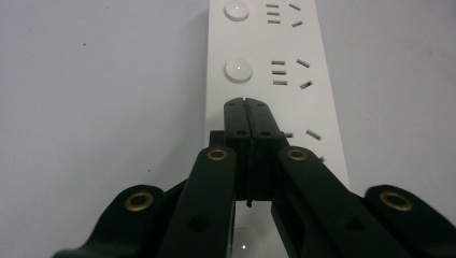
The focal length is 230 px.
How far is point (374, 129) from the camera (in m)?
0.156
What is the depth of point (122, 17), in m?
0.173
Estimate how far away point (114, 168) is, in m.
0.133
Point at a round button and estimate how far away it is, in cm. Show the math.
Position in the image: (237, 70)
Opposite edges: (224, 70), (252, 70)
Size in the image = 252 − 224 = 28 px
Physical size ≈ 1.5 cm
Depth = focal length × physical size / size in the image = 230 × 1.5 / 28 = 12.3 cm
